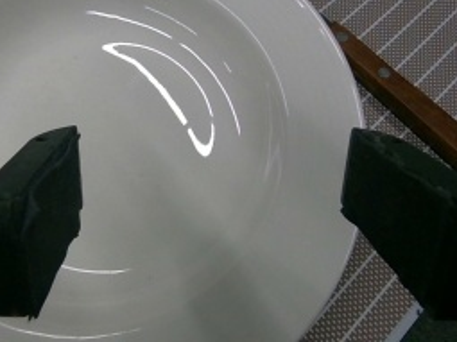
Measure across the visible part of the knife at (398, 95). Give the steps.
Actual size: about 1.5 cm
Opposite edges: (389, 108), (409, 83)
Size in the image = sqrt((409 - 389)^2 + (108 - 83)^2) = 32 px
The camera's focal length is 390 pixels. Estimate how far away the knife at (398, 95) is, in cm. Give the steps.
Depth = focal length * actual size / size in the image = 390 * 1.5 / 32 = 18.3 cm
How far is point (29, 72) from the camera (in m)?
0.18
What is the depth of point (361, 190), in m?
0.09
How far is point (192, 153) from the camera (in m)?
0.17
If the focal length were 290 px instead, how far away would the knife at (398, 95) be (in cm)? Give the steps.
Depth = focal length * actual size / size in the image = 290 * 1.5 / 32 = 13.6 cm
